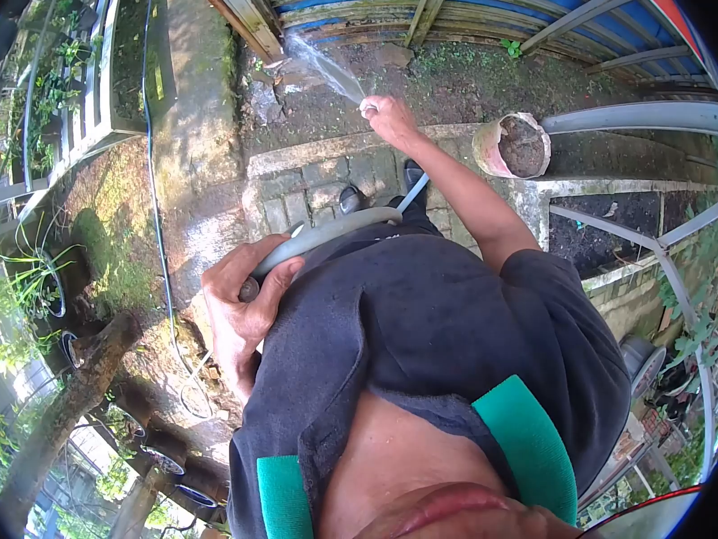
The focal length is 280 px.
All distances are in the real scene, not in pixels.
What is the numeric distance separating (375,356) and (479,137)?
3.892 feet

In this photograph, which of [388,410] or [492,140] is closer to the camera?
[388,410]

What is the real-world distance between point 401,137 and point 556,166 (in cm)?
137.2

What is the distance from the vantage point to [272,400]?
0.20m

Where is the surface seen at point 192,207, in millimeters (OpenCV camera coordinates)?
(-866, -320, 1220)

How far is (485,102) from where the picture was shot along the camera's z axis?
3.633 feet

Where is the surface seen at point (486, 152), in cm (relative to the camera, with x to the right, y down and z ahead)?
(55.0, -48.9, 100.4)

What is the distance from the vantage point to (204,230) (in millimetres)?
1259

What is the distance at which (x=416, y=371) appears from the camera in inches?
6.42

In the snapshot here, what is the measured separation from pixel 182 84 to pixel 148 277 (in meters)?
1.13

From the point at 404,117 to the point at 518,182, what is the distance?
101.4cm

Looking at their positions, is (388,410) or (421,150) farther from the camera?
(421,150)

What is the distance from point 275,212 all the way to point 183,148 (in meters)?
0.60

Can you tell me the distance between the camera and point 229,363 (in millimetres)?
245

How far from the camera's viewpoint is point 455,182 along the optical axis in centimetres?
35.9

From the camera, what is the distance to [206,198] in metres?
1.21

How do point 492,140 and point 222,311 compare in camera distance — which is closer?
point 222,311

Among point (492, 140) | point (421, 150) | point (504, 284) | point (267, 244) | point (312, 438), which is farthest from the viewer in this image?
point (492, 140)

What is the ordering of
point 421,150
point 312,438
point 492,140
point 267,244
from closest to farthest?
point 312,438
point 267,244
point 421,150
point 492,140

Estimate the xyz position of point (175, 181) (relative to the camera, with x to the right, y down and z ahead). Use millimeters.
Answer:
(-927, -444, 1118)

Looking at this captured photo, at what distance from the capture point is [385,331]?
0.631ft

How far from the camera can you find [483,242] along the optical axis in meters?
0.35

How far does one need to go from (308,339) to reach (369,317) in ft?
0.19
